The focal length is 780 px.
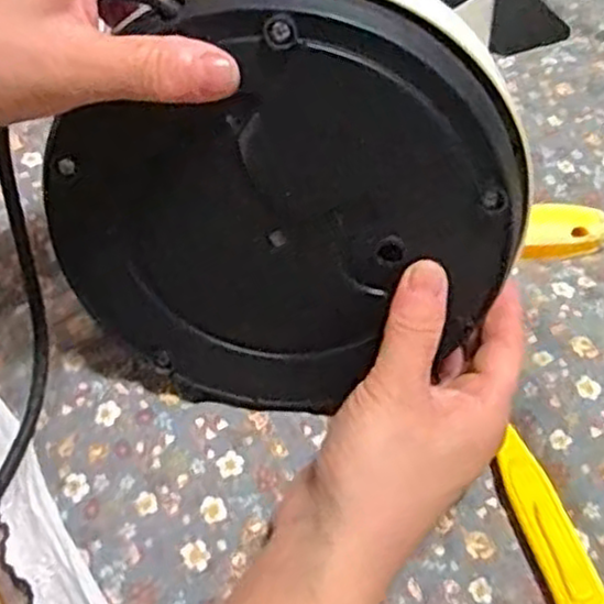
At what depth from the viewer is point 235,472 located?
36.4 centimetres

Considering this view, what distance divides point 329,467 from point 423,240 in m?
0.097

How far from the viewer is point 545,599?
312 millimetres

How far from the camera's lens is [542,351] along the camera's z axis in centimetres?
38.4

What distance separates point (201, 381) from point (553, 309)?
18.0 cm

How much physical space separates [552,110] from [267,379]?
0.292 m

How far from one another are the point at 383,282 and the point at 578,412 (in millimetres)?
110

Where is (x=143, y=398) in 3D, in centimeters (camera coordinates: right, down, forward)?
(-7.4, 4.4, 38.4)

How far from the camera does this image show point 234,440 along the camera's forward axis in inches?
14.75

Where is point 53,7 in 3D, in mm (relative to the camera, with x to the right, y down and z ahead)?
(-82, -98, 257)

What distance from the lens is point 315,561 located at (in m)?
0.290

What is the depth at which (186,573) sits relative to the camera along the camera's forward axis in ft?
1.110

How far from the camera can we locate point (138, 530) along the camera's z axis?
348 millimetres

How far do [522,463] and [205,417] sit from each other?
0.482 ft

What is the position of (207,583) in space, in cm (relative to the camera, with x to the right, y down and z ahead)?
(-3.8, 11.4, 33.7)

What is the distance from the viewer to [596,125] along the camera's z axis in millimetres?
513

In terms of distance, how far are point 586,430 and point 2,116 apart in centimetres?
27.2

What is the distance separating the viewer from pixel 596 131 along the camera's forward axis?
1.675 feet
